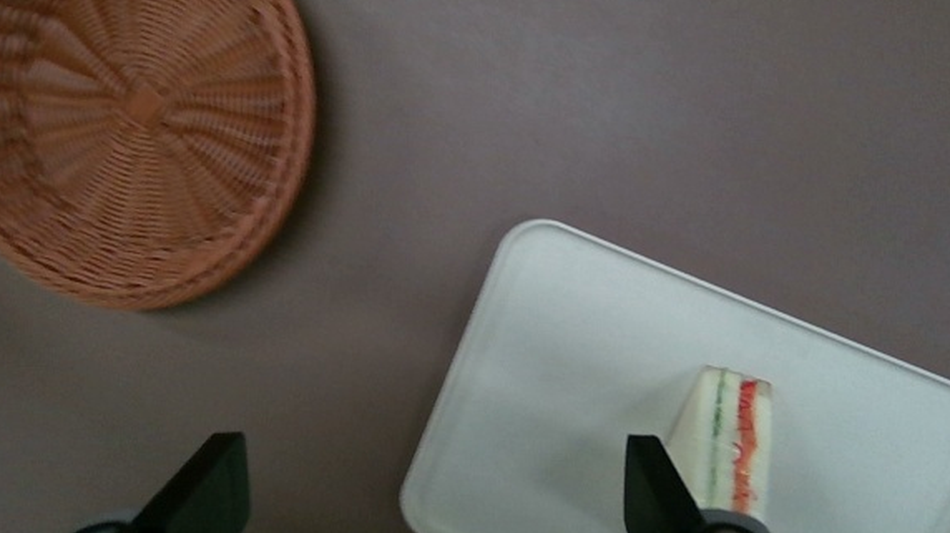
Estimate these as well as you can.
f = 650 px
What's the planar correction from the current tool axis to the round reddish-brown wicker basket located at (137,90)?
The in-plane displacement from the gripper axis to the round reddish-brown wicker basket located at (137,90) amounts to 25.4 cm left and 10.7 cm up.

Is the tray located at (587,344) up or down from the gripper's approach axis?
To aim directly at the tray located at (587,344), the end effector must shift, in its own frame, down.

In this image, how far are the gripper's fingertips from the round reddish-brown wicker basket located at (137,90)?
Around 44.3 cm to the round reddish-brown wicker basket located at (137,90).

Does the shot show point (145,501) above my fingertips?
No.

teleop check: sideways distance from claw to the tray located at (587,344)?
Estimate: 8.6 cm right.

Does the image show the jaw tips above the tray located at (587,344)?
No.

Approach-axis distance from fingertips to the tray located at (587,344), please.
30.2 cm more.

